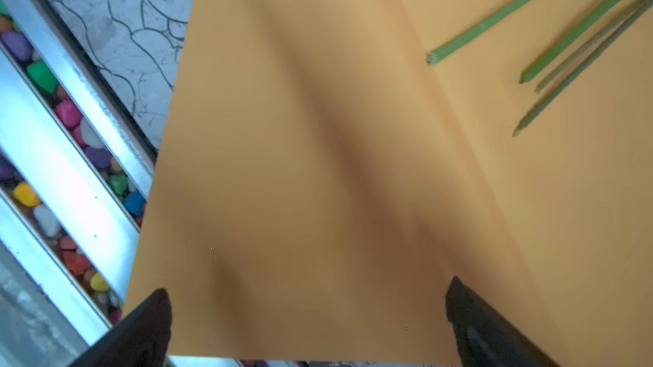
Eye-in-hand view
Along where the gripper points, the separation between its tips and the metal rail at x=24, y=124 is 0.041 metres.
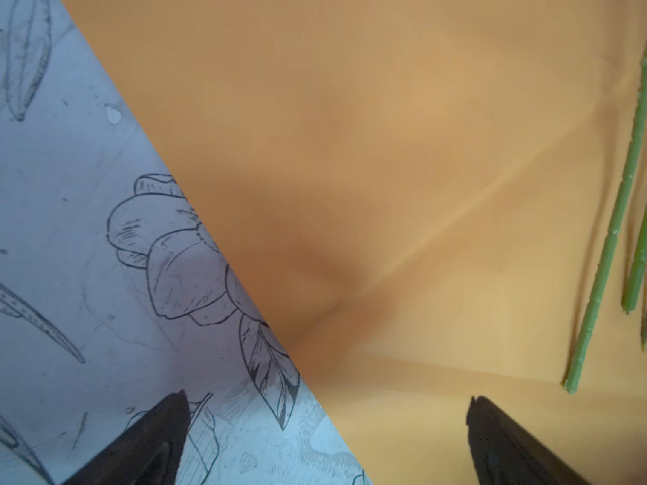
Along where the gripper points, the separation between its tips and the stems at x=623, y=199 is 0.111 metres.
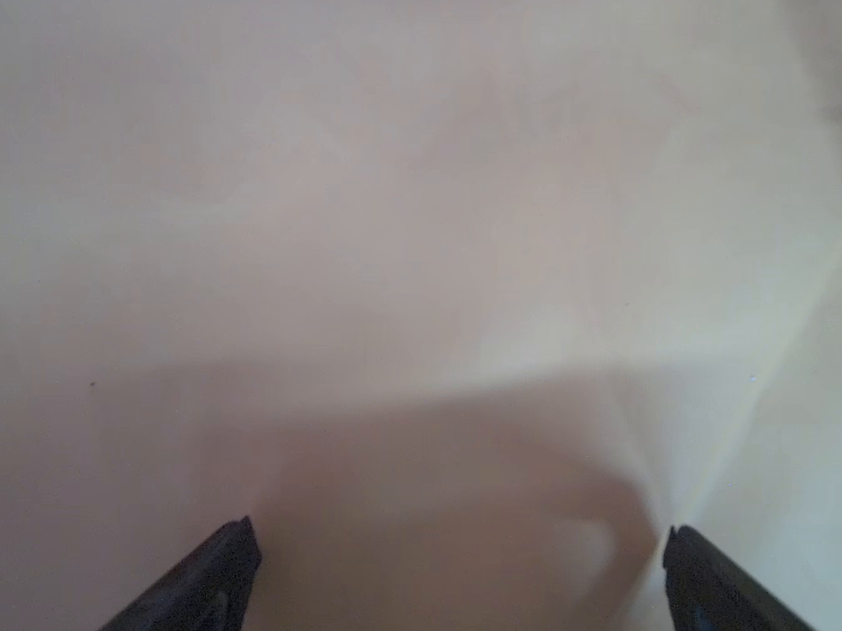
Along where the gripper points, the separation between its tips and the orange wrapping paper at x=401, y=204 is 0.048 metres.
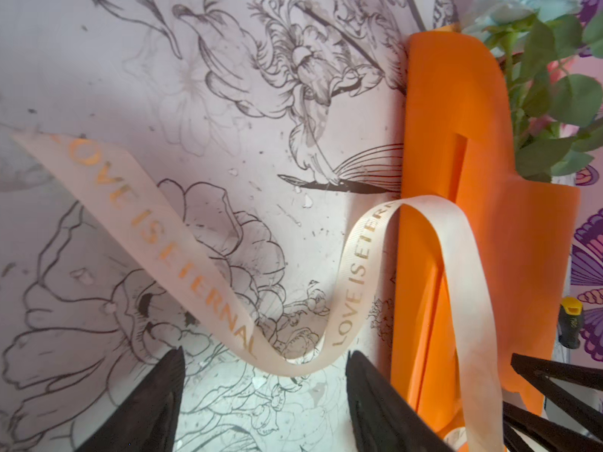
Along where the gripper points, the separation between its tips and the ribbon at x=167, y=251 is 0.027 metres.
